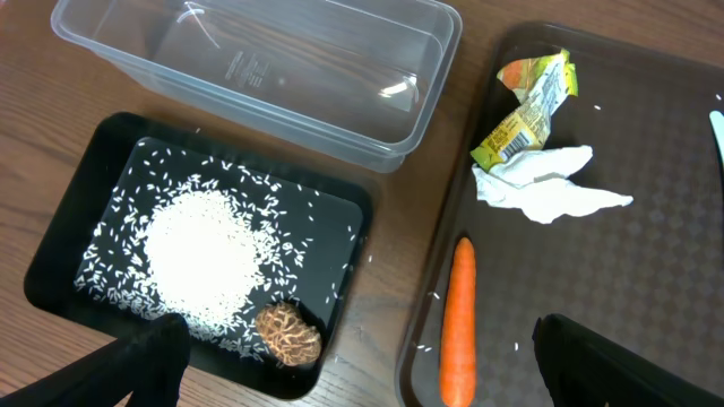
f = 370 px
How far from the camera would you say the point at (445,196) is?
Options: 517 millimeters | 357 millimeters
357 millimeters
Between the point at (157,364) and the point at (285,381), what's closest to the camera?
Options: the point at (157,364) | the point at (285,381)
the point at (157,364)
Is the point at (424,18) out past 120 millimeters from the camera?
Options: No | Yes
Yes
